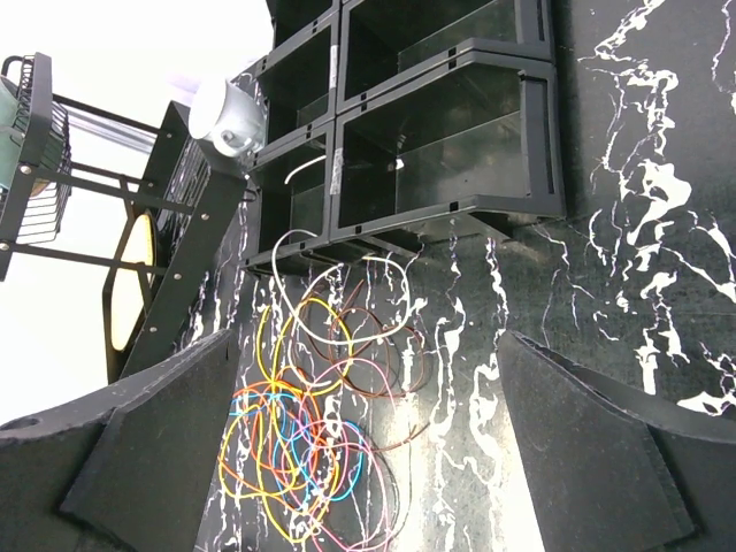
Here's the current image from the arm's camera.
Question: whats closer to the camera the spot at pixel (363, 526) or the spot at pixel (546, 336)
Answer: The spot at pixel (546, 336)

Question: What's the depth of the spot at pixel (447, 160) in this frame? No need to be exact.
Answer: Roughly 41cm

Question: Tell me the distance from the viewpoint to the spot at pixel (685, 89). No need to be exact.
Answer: Roughly 30cm

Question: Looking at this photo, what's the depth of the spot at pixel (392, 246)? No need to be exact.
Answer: Roughly 39cm

